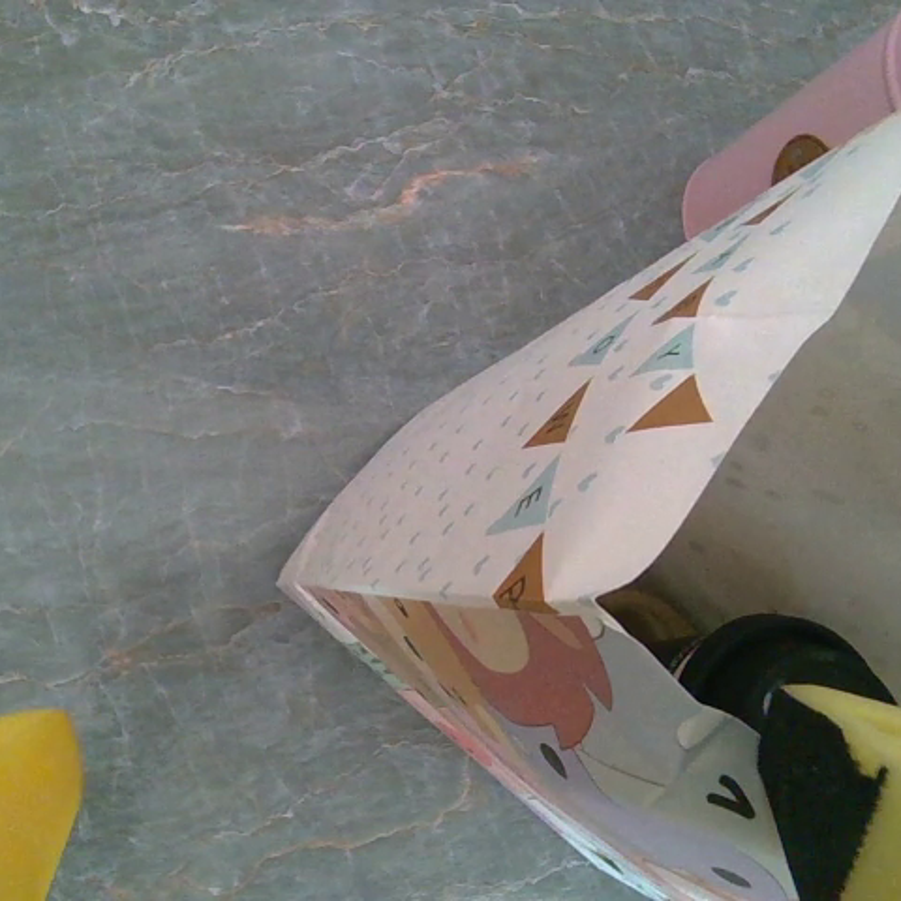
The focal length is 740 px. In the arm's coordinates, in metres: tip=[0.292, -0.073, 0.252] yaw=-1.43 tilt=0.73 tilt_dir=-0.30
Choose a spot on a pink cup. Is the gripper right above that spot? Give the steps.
Pink cup: at (890, 70)
Spot straight below the gripper: (224, 639)
Error right in the image ≈ 0.253 m
Error up in the image ≈ 0.232 m
Image right, in the arm's axes = (cos(yaw), sin(yaw)) = (cos(-1.43), sin(-1.43)) = (0.140, -0.990)
Image up, in the arm's axes = (-sin(yaw), cos(yaw)) = (0.990, 0.140)
Move = error right * image right + error up * image up = 0.253 * (0.140, -0.990) + 0.232 * (0.990, 0.140) = (0.265, -0.218) m
New position = tip + move = (0.292, -0.073) + (0.265, -0.218) = (0.557, -0.291) m
Distance to move = sqrt(0.265^2 + (-0.218)^2) = 0.343 m
Lined up (within 0.02 m)? 0.343 >= 0.02, so no
